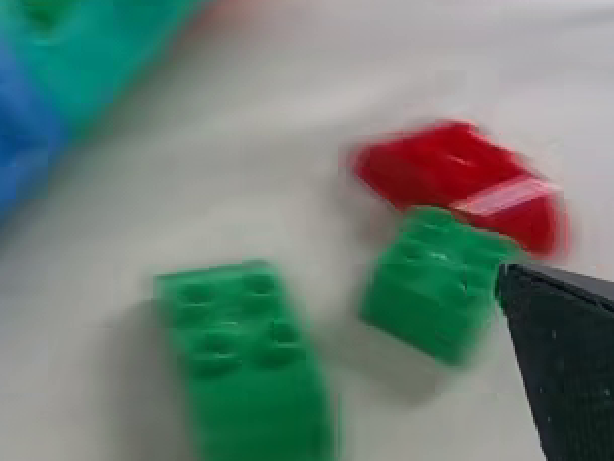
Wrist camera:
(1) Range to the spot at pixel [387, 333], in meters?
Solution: 0.22
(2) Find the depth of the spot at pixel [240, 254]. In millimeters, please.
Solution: 235
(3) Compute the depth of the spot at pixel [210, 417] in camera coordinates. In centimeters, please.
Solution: 17
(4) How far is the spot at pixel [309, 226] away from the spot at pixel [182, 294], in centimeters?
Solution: 7
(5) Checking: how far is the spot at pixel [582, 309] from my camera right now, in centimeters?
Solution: 9
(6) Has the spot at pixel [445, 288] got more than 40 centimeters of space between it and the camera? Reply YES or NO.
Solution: NO
